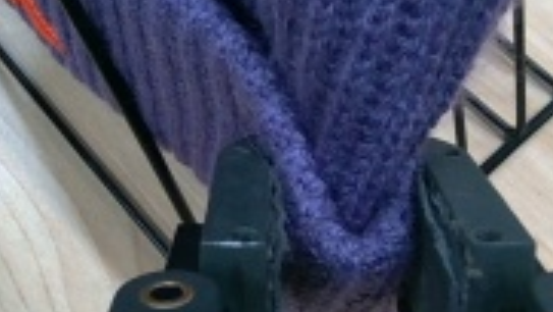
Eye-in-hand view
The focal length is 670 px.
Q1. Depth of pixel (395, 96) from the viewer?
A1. 79 mm

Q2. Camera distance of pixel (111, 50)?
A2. 133 mm

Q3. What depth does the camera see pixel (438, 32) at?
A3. 76 mm

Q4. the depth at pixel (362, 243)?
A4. 90 mm

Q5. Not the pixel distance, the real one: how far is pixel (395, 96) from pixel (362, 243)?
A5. 22 mm

